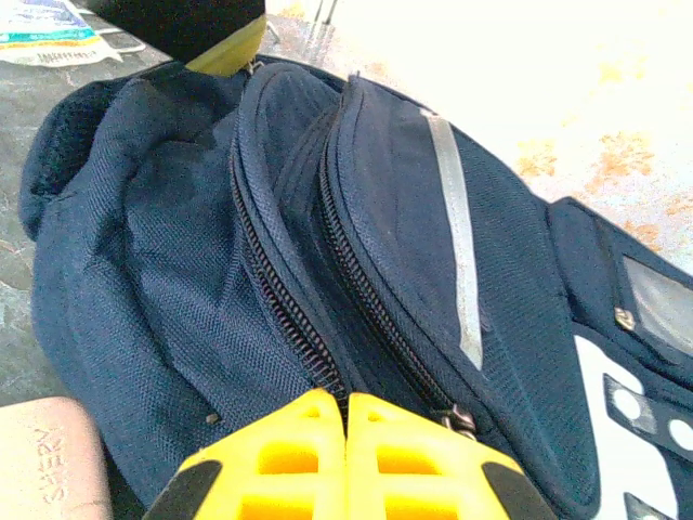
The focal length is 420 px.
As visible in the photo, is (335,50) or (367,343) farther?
(335,50)

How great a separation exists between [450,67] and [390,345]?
542mm

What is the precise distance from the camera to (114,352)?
0.386 feet

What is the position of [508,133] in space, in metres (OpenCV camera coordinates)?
(0.195, -0.152, 0.523)

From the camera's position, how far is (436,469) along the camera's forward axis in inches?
2.76

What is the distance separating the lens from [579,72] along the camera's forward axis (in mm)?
452

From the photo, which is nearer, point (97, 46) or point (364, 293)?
point (364, 293)

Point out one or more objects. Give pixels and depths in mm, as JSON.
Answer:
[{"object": "zip track", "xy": [276, 303], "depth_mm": 110}, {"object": "bag", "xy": [162, 325], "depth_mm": 120}]

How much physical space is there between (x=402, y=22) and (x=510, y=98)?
21.3 cm

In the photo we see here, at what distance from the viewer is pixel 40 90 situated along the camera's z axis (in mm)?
299

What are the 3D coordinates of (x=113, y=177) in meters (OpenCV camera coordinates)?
(-0.075, -0.025, 0.133)

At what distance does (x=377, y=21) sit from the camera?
2.103 ft

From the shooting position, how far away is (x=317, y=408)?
0.083 m

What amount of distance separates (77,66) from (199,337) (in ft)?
1.065

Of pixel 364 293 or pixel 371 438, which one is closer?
pixel 371 438

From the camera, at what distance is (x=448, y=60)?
0.565 metres

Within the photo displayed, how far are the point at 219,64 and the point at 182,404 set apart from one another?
123mm

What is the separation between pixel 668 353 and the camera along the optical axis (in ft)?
0.788
